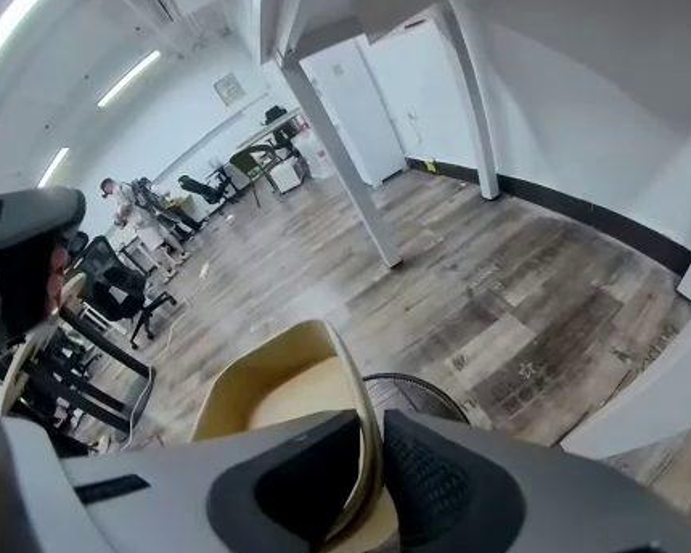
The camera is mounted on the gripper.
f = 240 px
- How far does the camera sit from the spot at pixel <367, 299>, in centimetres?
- The depth is 84.4 cm.
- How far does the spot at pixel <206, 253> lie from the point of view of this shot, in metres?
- Approximately 2.885 m.
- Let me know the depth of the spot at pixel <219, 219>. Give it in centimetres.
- It's about 437.0 cm away.
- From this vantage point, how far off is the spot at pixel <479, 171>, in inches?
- Approximately 32.6 in.
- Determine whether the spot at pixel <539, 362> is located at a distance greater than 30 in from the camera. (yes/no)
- no
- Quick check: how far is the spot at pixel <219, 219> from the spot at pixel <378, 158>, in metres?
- It's about 3.894 m.
